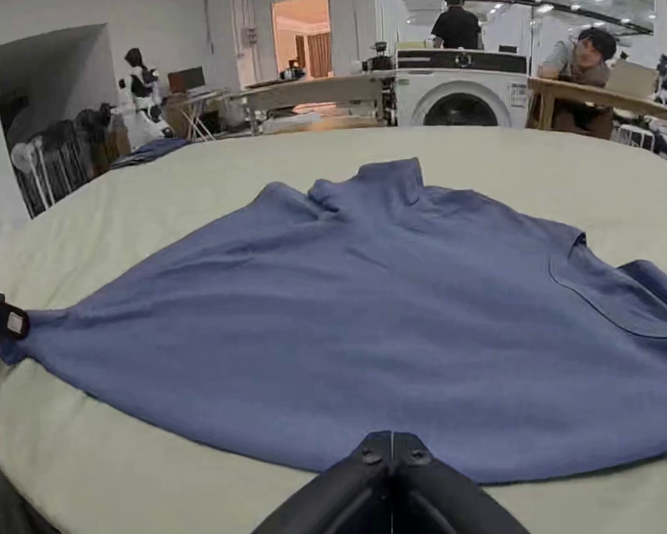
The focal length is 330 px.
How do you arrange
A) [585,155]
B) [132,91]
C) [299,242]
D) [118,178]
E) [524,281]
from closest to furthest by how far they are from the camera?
[524,281] → [299,242] → [585,155] → [118,178] → [132,91]

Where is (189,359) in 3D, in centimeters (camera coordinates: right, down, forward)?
(-11.0, 6.7, 23.2)

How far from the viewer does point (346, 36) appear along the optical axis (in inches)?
204.77

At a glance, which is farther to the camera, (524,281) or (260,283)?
(260,283)

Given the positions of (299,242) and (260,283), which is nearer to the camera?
(260,283)

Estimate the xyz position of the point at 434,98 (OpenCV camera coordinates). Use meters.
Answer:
(0.416, -0.748, 1.304)

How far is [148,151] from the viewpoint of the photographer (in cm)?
107.2

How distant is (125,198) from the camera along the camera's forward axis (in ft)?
2.227

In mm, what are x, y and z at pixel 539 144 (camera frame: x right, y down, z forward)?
(523, -334, 721)

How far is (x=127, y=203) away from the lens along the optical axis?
640mm

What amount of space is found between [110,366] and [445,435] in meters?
0.260

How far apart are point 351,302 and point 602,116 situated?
2.245 m

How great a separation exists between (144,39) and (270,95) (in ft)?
14.903

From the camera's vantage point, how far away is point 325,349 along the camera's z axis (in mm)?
223

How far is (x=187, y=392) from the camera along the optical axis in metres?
0.205

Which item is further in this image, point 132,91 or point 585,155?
point 132,91

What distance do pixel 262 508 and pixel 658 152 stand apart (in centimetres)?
462.8

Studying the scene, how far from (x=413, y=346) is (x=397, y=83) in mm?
1402

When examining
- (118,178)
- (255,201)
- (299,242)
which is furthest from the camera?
(118,178)

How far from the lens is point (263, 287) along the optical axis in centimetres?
29.4

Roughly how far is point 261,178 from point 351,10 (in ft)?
20.240

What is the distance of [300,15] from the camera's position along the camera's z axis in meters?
5.407

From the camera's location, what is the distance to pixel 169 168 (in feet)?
2.871
